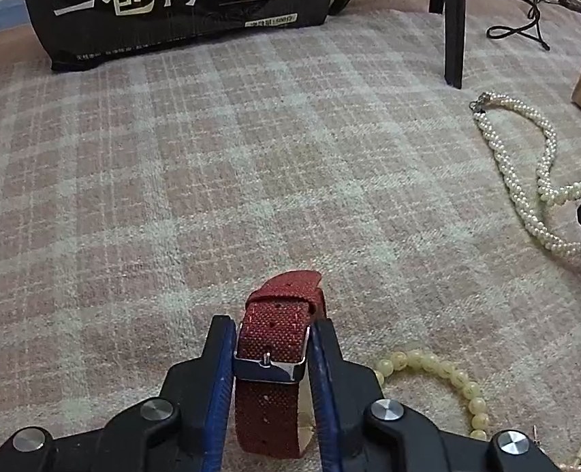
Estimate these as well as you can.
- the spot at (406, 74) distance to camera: 11.4 inches.
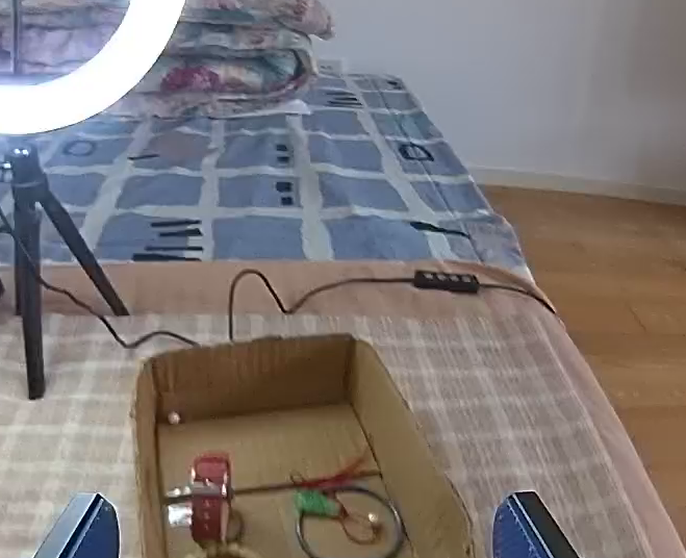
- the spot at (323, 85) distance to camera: 58.4 inches.
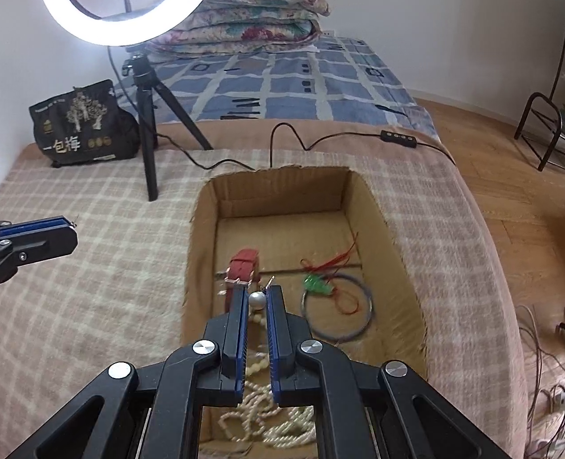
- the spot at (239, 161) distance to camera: 15.5 inches.
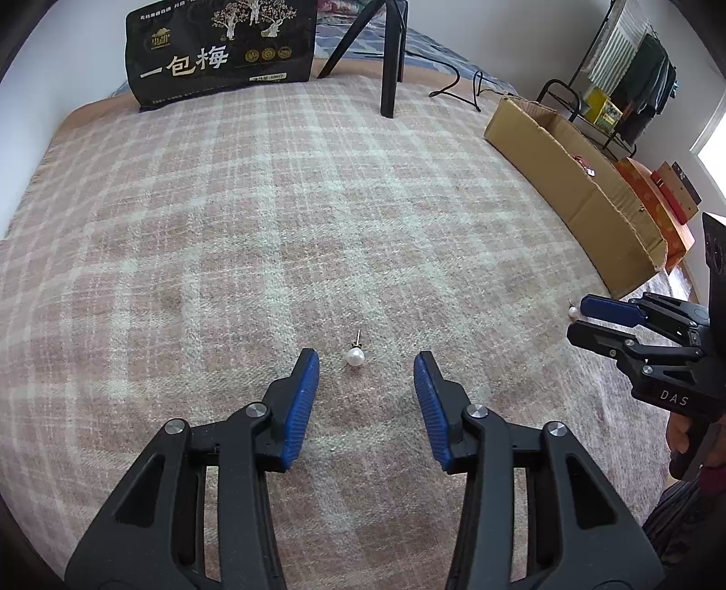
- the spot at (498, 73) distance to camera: 52.8 inches.
